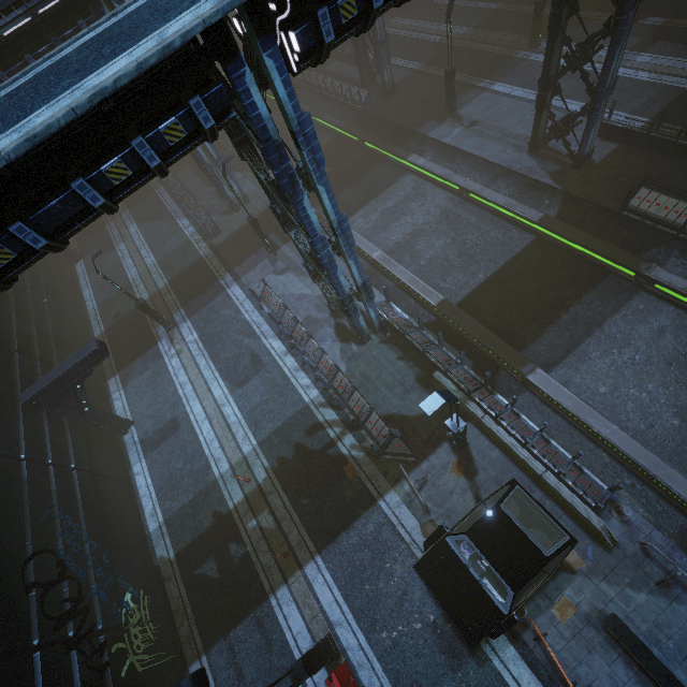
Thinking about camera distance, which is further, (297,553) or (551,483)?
(297,553)

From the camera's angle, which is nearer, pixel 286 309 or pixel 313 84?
pixel 286 309

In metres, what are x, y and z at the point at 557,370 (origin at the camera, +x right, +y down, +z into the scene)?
(8.70, 1.11, 13.96)

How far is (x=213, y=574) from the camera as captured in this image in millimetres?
13055

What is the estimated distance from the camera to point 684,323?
13.4m

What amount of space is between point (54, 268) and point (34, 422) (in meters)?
16.1

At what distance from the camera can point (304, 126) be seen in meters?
8.10

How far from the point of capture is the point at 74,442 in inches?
569

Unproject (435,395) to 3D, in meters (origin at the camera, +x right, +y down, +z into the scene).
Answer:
(2.16, 1.22, 8.08)

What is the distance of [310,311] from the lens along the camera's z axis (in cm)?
1786

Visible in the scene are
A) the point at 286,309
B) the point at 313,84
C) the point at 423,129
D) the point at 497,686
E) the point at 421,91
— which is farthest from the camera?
the point at 313,84

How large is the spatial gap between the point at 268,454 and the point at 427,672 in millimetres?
8806

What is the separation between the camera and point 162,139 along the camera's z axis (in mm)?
6742

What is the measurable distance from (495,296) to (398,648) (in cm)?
1409

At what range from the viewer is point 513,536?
898 centimetres

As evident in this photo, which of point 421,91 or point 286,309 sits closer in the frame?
point 286,309

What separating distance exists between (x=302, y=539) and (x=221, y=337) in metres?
11.0

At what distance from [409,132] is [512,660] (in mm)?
26761

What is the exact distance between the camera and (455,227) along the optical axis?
19141 millimetres

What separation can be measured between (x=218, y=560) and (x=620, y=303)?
63.7ft

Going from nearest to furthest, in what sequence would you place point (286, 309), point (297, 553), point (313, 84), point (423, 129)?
point (297, 553) → point (286, 309) → point (423, 129) → point (313, 84)

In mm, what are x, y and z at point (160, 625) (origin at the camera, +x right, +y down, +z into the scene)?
(-6531, 10055, 12258)

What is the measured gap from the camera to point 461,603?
9.10 meters
